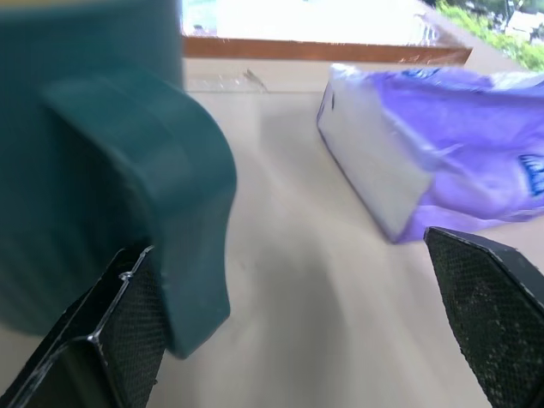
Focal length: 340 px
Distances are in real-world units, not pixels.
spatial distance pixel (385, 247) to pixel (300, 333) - 6.1 centimeters
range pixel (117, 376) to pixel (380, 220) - 13.2 centimeters
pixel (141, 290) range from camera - 6.9 centimeters
